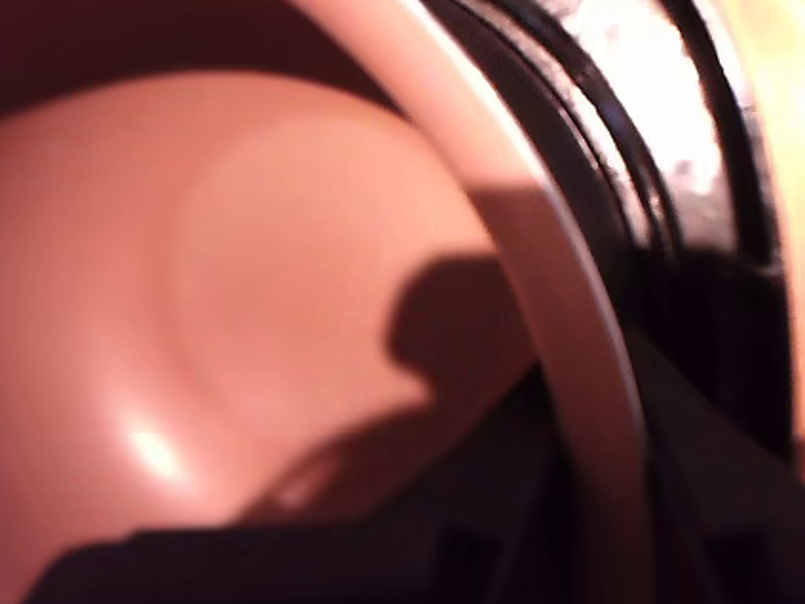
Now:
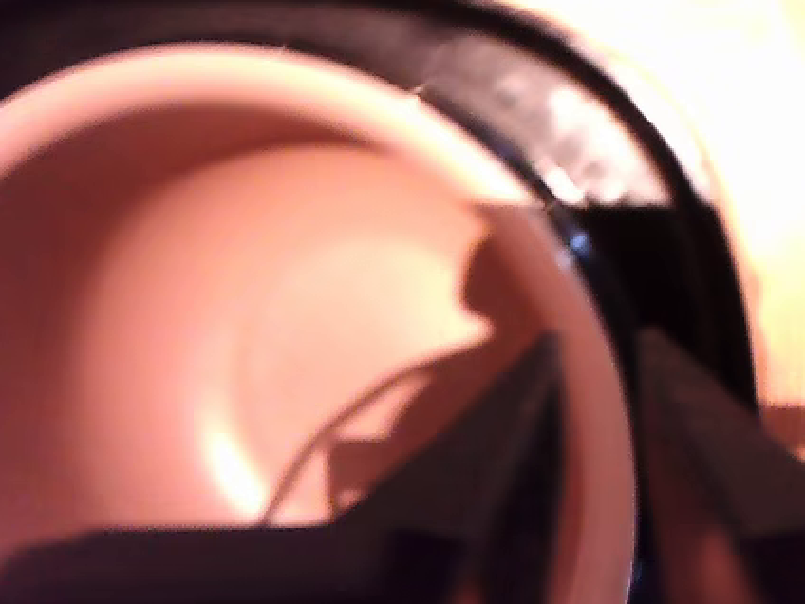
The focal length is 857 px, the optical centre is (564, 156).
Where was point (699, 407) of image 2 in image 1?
on the gripper
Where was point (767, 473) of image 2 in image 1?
on the gripper
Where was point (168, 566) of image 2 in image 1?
on the gripper
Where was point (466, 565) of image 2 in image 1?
on the gripper
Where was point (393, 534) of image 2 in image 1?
on the gripper
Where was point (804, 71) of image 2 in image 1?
out of view
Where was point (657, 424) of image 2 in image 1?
on the gripper
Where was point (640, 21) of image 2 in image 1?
out of view
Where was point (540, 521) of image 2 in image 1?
on the gripper
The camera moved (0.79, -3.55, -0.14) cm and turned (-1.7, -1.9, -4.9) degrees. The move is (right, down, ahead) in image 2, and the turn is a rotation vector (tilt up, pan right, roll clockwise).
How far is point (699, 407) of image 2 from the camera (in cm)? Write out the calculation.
In image 1: it moves with the camera, so can't triangulate
Depth ≈ 10.2 cm
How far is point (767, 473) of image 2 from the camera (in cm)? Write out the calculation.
In image 1: it moves with the camera, so can't triangulate
Depth ≈ 8.7 cm
